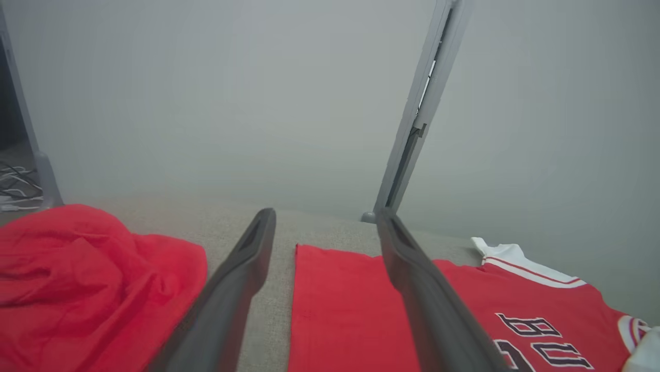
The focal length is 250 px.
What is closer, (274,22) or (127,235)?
(127,235)

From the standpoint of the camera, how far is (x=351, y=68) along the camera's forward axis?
0.554m

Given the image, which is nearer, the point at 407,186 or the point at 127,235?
the point at 127,235

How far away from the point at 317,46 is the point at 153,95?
16.03 inches

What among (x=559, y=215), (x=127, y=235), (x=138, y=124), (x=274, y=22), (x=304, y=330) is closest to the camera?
(x=304, y=330)

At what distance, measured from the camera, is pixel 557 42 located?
0.515 metres

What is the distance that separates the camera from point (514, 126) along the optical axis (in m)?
0.599

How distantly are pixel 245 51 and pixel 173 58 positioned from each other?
16.6 cm

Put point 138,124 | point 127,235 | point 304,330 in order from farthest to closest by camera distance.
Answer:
point 138,124 → point 127,235 → point 304,330

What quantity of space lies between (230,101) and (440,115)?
49.8 centimetres

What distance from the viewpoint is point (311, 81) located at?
569 mm

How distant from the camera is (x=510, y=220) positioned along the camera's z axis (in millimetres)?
713

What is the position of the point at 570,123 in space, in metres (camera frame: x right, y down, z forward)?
(0.581, -0.181, 0.586)

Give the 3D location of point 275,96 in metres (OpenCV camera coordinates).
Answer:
(-0.126, -0.235, 0.586)

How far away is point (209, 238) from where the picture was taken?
311mm

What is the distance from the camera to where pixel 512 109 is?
58.2 centimetres

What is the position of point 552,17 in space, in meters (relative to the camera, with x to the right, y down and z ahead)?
(0.464, -0.376, 0.495)

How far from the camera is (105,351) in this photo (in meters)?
0.150

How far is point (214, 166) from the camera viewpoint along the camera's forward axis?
0.673 metres

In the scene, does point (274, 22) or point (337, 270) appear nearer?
point (337, 270)

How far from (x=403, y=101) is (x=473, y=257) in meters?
0.375

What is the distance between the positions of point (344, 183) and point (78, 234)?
53.7 centimetres

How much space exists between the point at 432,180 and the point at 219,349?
69.4 cm
